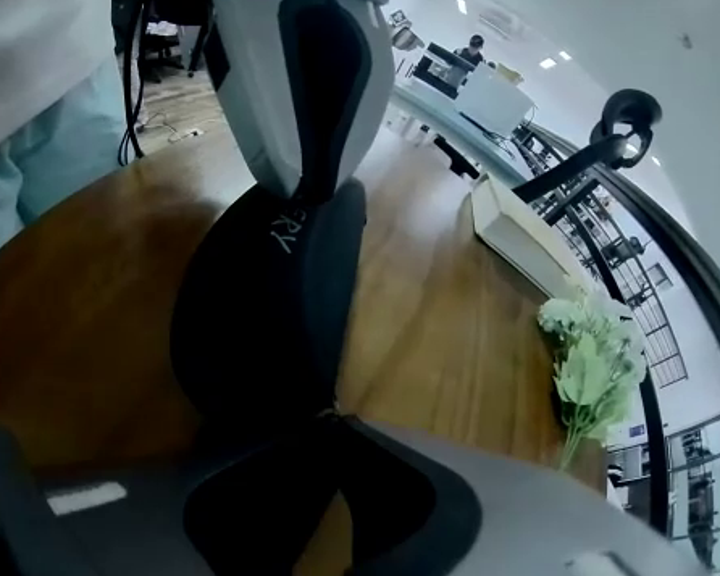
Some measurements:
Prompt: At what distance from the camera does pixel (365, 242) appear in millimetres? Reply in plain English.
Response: Pixel (365, 242) is at a depth of 193 millimeters.

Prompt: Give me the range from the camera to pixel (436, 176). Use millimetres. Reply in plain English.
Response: Pixel (436, 176) appears at a camera distance of 361 millimeters.

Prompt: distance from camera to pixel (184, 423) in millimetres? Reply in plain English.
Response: The camera's distance to pixel (184, 423) comes out to 80 millimeters.

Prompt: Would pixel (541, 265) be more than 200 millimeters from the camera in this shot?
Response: yes

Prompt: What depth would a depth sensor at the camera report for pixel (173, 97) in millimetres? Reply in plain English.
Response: The distance between the lens and pixel (173, 97) is 1450 millimeters.

